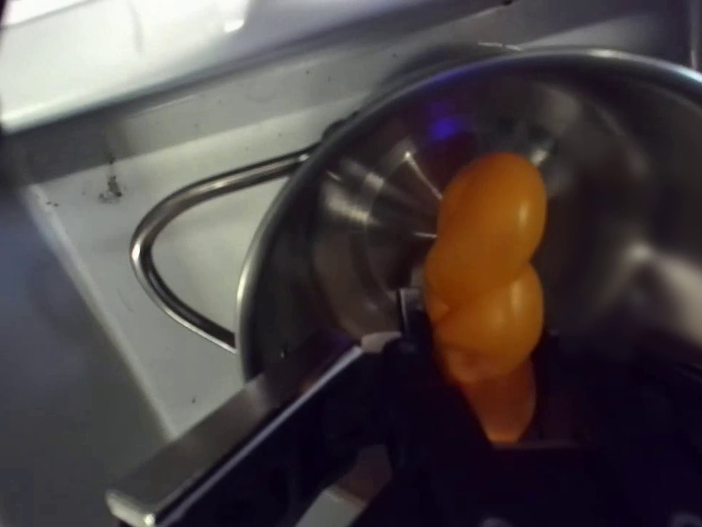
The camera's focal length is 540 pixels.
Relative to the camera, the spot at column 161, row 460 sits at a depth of 9.1 centimeters.
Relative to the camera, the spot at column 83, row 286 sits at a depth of 19.4 centimeters.
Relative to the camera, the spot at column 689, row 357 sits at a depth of 12.6 centimeters.
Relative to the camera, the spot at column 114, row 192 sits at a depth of 17.7 centimeters.
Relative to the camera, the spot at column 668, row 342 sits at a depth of 13.4 centimeters.
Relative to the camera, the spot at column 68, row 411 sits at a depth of 18.6 centimeters.
